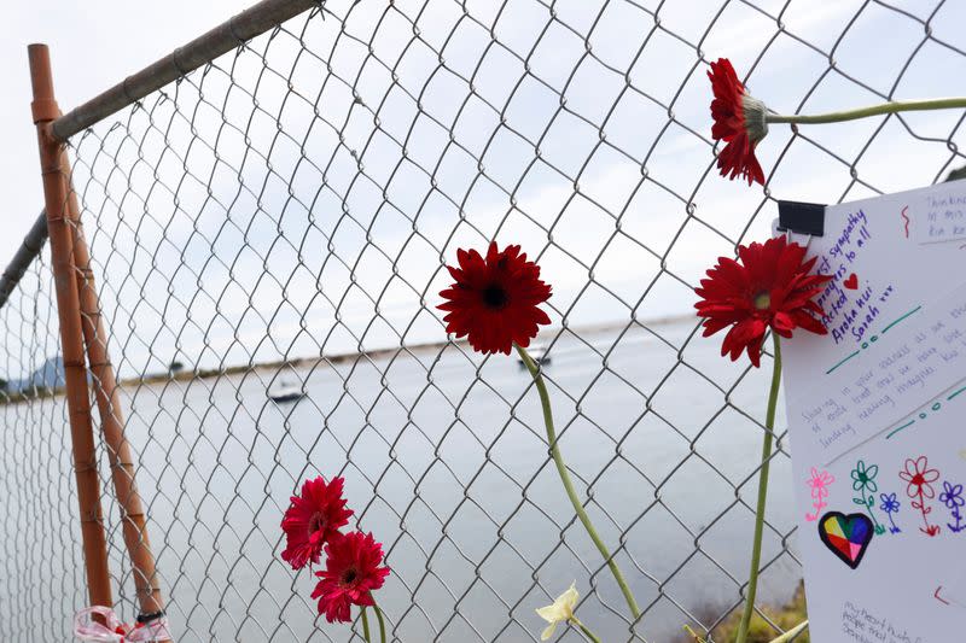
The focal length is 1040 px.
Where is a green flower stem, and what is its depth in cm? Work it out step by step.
Location: (570, 484)
Edges: (514, 344), (635, 619)
Span in pixels = sqrt((635 - 514)^2 + (619 - 344)^2) = 300 px
Real span ≈ 27.2 cm
Distance = focal length * real span / span in pixels = 1040 * 27.2 / 300 = 94.3 cm
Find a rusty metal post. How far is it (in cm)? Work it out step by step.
Location: (71, 329)
Edges: (38, 45), (100, 604)
Span in pixels = sqrt((100 - 38)^2 + (604 - 45)^2) = 562 px
Real span ≈ 89.9 cm
Distance = focal length * real span / span in pixels = 1040 * 89.9 / 562 = 166.4 cm
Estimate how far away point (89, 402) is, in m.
1.671
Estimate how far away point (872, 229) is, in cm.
72.4
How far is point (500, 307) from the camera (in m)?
0.893
